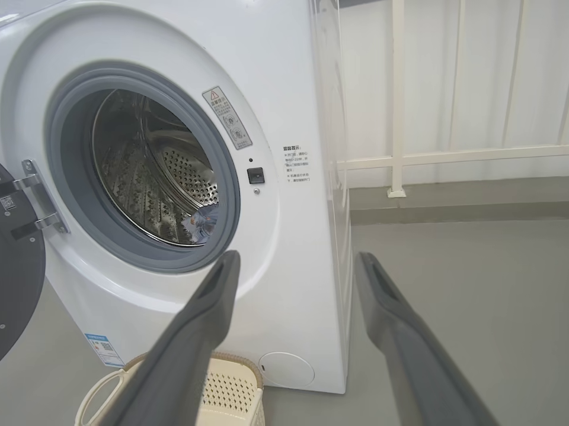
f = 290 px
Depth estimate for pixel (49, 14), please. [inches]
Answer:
14.7 inches
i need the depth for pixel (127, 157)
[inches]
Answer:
30.9 inches
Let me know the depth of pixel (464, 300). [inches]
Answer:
29.3 inches
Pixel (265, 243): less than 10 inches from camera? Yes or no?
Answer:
no
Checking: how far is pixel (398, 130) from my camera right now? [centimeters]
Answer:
121.4 centimeters
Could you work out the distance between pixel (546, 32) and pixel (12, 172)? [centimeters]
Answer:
158.3 centimeters
